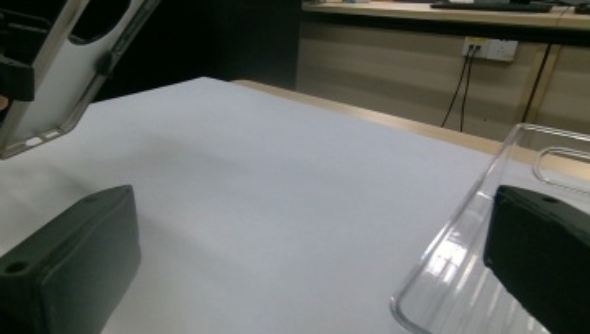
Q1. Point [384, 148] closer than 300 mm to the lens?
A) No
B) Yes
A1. A) No

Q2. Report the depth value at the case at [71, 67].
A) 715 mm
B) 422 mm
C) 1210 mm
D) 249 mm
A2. D) 249 mm

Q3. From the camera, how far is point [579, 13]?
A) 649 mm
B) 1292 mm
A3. B) 1292 mm

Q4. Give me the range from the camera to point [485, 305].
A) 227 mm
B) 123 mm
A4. A) 227 mm

